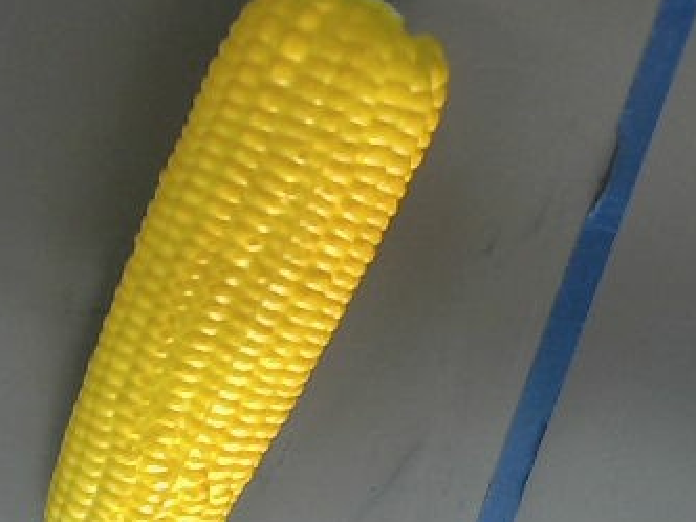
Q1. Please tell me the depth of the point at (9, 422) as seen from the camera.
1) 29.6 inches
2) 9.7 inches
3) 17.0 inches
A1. 2

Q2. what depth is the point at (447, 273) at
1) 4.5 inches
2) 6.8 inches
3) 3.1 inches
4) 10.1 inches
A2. 4

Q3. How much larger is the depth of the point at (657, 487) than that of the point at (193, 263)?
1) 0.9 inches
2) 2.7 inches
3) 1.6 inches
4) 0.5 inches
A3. 2

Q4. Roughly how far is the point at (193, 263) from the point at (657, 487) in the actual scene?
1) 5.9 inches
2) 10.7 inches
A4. 1

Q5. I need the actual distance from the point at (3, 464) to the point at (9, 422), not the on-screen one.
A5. 0.5 inches

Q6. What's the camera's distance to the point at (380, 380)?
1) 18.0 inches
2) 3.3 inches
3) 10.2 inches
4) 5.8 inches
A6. 3

